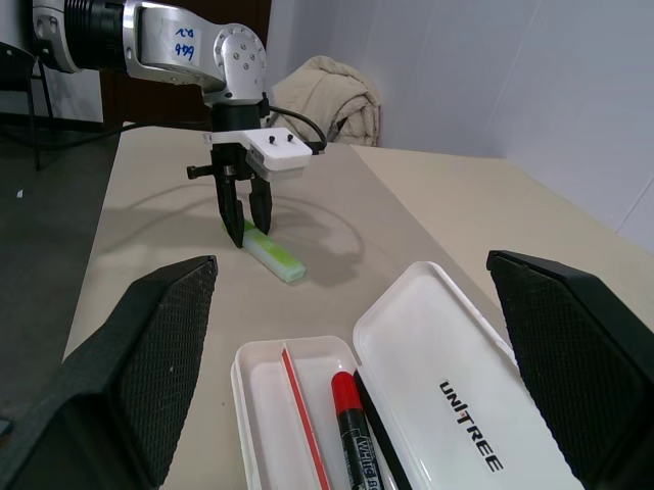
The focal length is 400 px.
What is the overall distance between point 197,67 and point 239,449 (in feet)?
0.917

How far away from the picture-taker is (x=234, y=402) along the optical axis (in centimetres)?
27.3

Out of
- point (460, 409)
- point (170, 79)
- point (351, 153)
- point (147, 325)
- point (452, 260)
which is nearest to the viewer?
point (147, 325)

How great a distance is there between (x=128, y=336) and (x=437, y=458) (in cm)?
23.7

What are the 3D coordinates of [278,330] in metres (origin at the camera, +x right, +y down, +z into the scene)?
(-0.035, 0.072, 0.338)

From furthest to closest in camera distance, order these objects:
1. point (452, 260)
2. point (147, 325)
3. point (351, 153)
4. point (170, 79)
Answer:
point (351, 153) → point (452, 260) → point (170, 79) → point (147, 325)

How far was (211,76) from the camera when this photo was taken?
327mm

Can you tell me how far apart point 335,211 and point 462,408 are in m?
0.333

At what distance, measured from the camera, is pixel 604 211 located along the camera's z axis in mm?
751

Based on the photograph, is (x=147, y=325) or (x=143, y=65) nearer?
(x=147, y=325)

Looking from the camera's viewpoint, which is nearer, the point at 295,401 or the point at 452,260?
the point at 295,401

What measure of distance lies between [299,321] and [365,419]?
108mm

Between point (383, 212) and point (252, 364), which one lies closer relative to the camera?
point (252, 364)

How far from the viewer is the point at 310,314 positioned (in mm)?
361

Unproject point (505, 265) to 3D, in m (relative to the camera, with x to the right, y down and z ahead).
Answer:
(0.044, 0.005, 0.095)

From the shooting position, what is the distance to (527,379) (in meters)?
0.084

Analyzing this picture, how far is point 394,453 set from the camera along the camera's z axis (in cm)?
25.2

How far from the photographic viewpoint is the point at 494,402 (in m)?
0.234

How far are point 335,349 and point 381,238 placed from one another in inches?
8.38

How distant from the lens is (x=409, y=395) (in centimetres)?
27.5

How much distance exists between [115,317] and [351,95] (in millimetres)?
1259

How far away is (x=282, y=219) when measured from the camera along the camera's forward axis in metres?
0.487

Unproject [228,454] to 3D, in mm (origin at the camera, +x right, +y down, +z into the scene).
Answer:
(-56, 127, 242)
